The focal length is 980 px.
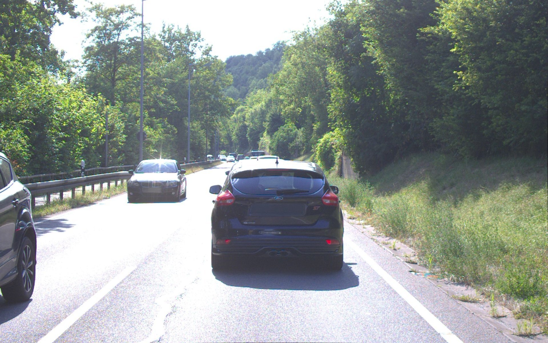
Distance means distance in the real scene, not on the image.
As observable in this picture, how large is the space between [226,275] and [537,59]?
11.4 metres

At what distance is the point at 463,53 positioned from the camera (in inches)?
961

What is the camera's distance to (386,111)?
38.9 metres

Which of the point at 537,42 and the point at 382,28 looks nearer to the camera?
the point at 537,42

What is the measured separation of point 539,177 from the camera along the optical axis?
2041 cm

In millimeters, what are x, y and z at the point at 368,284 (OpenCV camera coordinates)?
(1170, 1395, 11824)

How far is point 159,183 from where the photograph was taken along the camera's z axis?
34.4 m

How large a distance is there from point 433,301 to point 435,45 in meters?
19.6

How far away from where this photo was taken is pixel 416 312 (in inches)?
376

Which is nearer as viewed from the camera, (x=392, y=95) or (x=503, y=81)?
(x=503, y=81)

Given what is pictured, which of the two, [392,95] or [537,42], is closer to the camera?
[537,42]

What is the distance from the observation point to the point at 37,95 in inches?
1677

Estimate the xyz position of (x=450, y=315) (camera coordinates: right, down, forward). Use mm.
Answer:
(1717, 1406, 9428)

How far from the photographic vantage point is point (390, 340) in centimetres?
825

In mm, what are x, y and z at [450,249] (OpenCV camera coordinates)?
(2479, 1122, 13590)

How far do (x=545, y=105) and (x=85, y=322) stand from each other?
15144 mm

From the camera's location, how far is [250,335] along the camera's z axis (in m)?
8.29

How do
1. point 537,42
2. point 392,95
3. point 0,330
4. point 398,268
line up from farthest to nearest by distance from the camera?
point 392,95
point 537,42
point 398,268
point 0,330

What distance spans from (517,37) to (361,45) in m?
16.5

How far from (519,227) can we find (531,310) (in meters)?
6.84

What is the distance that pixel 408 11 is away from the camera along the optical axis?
97.4 feet

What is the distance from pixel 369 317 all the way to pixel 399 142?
30.2 m

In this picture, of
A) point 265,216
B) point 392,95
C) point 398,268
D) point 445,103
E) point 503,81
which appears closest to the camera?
point 265,216
